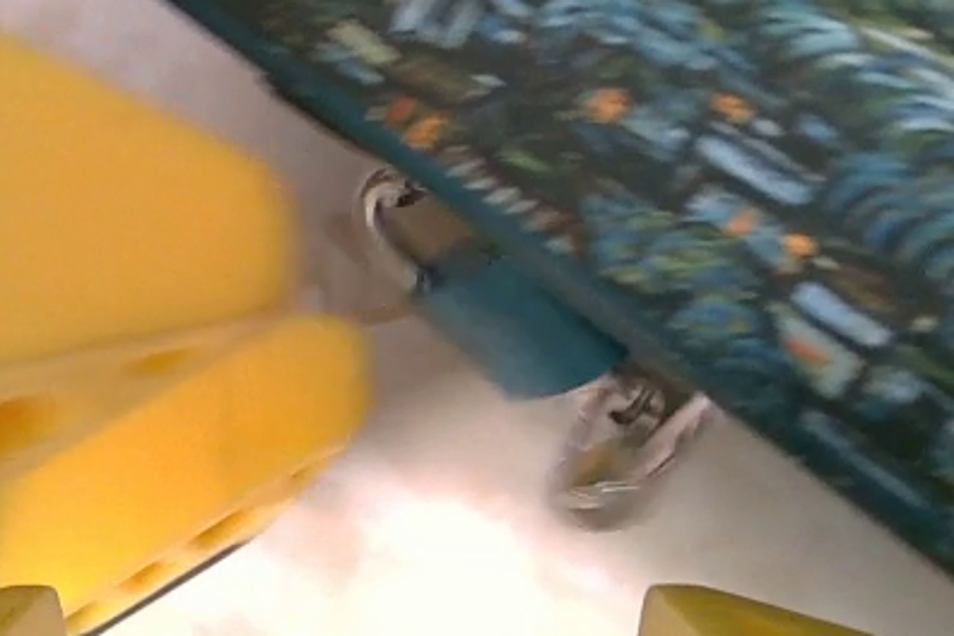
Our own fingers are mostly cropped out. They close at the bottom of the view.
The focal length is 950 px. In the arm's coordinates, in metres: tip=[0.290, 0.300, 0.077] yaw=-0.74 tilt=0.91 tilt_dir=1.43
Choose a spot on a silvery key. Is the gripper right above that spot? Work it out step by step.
Silvery key: at (625, 434)
Where the gripper would land: (605, 594)
Gap right in the picture: about 0.005 m
Gap up in the picture: about 0.024 m
Picture right, in the arm's axes = (cos(yaw), sin(yaw)) = (cos(-0.74), sin(-0.74)) = (0.738, -0.674)
Picture up, in the arm's axes = (-sin(yaw), cos(yaw)) = (0.674, 0.738)
Move = gap right * picture right + gap up * picture up = 0.005 * (0.738, -0.674) + 0.024 * (0.674, 0.738) = (0.020, 0.014) m
New position = tip + move = (0.290, 0.300) + (0.020, 0.014) = (0.310, 0.314) m
Length of the move = sqrt(0.020^2 + 0.014^2) = 0.024 m
Lined up (within 0.02 m)? 0.024 >= 0.02, so no
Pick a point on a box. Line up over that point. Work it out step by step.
Box: at (733, 1)
Where the gripper would land: (605, 594)
Gap right in the picture: about 0.043 m
Gap up in the picture: about 0.050 m
Picture right, in the arm's axes = (cos(yaw), sin(yaw)) = (cos(-0.74), sin(-0.74)) = (0.738, -0.674)
Picture up, in the arm's axes = (-sin(yaw), cos(yaw)) = (0.674, 0.738)
Move = gap right * picture right + gap up * picture up = 0.043 * (0.738, -0.674) + 0.050 * (0.674, 0.738) = (0.065, 0.008) m
New position = tip + move = (0.290, 0.300) + (0.065, 0.008) = (0.355, 0.308) m
Length of the move = sqrt(0.065^2 + 0.008^2) = 0.065 m
Lined up before moving (within 0.02 m)? 0.065 >= 0.02, so no
